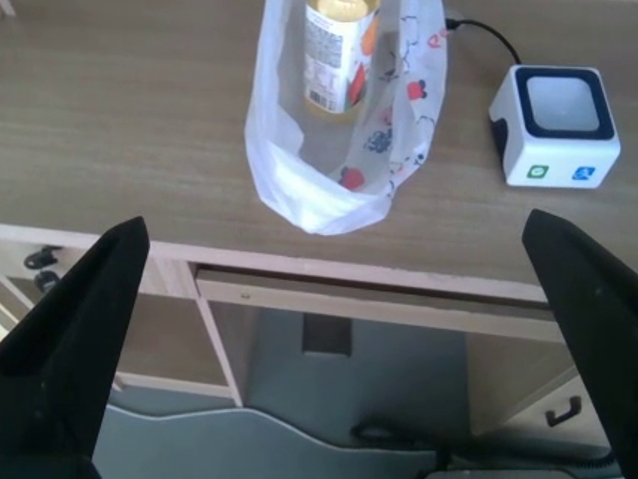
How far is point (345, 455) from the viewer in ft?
3.382

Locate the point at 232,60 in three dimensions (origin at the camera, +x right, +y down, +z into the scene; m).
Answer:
(-0.107, -0.223, 0.612)

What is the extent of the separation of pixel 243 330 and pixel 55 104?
21.14 inches

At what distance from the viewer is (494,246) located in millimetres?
477

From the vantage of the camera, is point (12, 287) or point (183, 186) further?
point (12, 287)

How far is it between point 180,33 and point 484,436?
3.039ft

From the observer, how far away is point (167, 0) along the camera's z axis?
2.227 feet

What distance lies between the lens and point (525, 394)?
0.816m

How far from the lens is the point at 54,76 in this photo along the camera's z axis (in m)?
0.576

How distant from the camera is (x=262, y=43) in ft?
1.459

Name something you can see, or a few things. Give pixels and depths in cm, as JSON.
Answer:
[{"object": "bag", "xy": [350, 109], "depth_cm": 54.9}, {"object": "bottle", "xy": [336, 34], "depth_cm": 46.7}, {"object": "scanner", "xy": [556, 124], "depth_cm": 49.1}]

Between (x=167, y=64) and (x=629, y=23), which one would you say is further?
(x=629, y=23)

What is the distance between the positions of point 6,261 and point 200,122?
10.82 inches

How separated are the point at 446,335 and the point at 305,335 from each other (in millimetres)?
341

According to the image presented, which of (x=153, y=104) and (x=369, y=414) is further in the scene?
(x=369, y=414)

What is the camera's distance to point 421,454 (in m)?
1.043

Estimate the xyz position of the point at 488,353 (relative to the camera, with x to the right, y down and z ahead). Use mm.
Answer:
(348, 236, 1027)

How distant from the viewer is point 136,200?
0.479m
